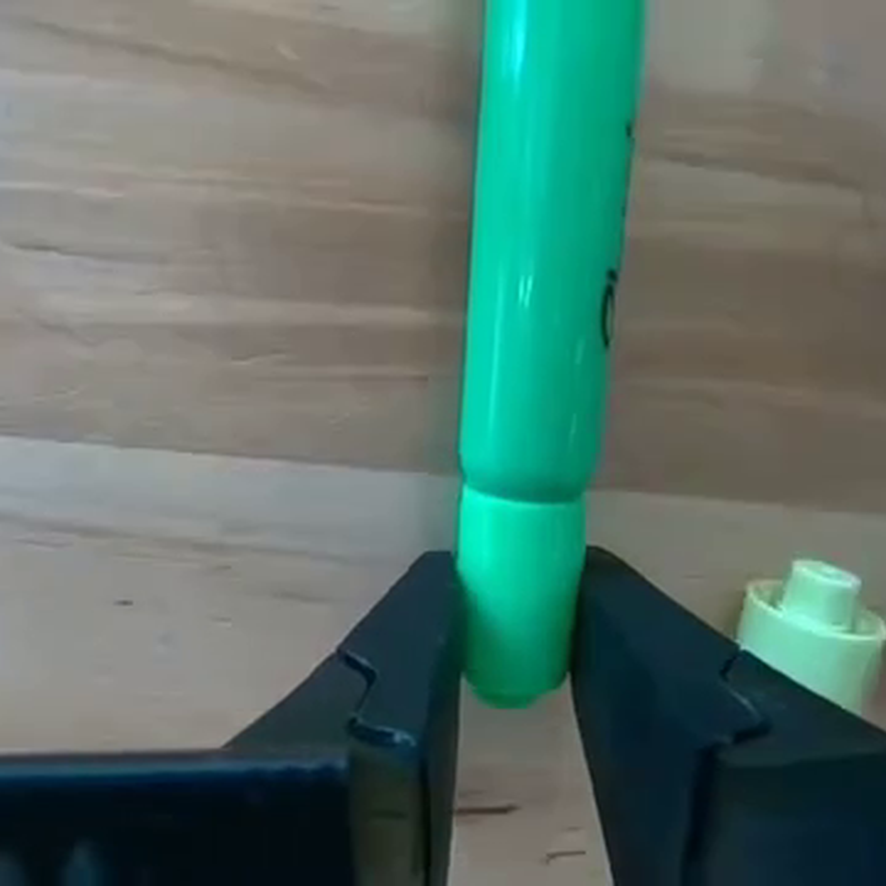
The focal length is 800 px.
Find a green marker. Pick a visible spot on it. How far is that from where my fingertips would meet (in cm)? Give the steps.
Where the fingertips would meet: at (521, 579), depth ≈ 10.9 cm
Green marker: at (550, 345), depth ≈ 8.4 cm
Forward = object depth - fingertip depth = 8.4 - 10.9 = -2.5 cm
Right of the fingertips ≈ 0.1 cm
Down from the fingertips ≈ -2.9 cm
Straight-line distance = √(forward² + right² + down²) = √((-2.5)² + 0.1² + (-2.9)²) = 3.8 cm
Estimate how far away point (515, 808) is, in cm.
11.9
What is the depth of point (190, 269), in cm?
9.7
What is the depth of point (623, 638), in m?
0.079
